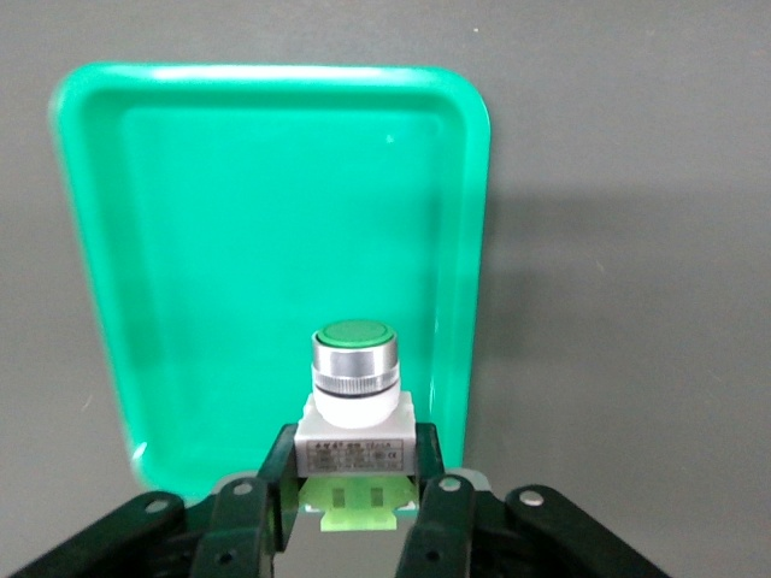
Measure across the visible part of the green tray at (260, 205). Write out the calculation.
Actual span ~ 26.6 cm
Opposite edges: (92, 281), (477, 281)
Span in pixels = 477 - 92 = 385 px
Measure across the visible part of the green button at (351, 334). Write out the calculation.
Actual span ~ 2.4 cm
Opposite edges: (318, 334), (394, 334)
Span in pixels = 394 - 318 = 76 px
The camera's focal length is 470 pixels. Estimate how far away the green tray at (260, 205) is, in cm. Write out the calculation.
Depth = focal length * actual span / span in pixels = 470 * 26.6 / 385 = 32.5 cm
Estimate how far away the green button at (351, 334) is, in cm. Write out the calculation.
Depth = focal length * actual span / span in pixels = 470 * 2.4 / 76 = 14.8 cm
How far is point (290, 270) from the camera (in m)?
0.342
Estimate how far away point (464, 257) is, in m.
0.302
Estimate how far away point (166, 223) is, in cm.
33.4
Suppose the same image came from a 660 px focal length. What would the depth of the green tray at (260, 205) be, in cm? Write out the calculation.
Depth = focal length * actual span / span in pixels = 660 * 26.6 / 385 = 45.6 cm
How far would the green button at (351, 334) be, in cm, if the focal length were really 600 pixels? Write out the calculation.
Depth = focal length * actual span / span in pixels = 600 * 2.4 / 76 = 18.9 cm
